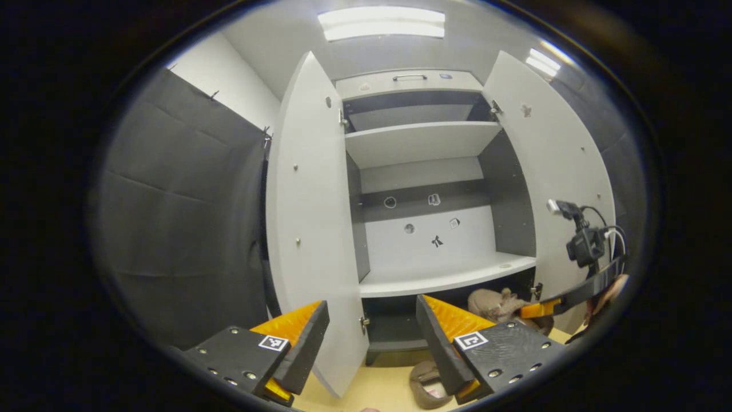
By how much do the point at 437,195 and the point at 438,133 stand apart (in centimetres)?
27.5

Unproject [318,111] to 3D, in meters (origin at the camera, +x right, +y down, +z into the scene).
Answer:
(-0.093, -0.217, 0.302)

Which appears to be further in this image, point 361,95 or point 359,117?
point 359,117

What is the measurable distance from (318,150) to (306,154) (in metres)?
0.055

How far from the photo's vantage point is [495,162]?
0.507m

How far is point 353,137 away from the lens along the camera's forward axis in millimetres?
492

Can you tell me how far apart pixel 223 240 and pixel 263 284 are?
0.382 meters

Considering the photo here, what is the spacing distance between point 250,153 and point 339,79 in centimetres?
82.9

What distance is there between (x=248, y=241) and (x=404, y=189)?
885mm

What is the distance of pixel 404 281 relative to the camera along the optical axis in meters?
0.460

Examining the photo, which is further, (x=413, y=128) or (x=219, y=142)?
(x=219, y=142)

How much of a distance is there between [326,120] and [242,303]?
1.005 m

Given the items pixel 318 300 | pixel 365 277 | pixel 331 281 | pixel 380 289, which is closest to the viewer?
pixel 318 300

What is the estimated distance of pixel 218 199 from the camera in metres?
0.714

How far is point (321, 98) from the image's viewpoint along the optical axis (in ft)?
1.047

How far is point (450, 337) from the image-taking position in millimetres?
73

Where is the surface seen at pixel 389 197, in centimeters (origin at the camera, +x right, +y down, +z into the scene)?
(9.3, -5.2, 70.0)

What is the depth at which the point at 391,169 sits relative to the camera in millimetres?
718

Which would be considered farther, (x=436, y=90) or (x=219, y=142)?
(x=219, y=142)

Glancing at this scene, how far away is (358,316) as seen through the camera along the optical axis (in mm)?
350

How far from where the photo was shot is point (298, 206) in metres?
0.210

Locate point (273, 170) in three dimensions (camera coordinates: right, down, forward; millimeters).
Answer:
(-99, -46, 173)

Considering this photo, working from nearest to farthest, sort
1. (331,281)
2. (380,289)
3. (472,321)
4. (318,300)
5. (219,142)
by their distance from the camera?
(472,321), (318,300), (331,281), (380,289), (219,142)
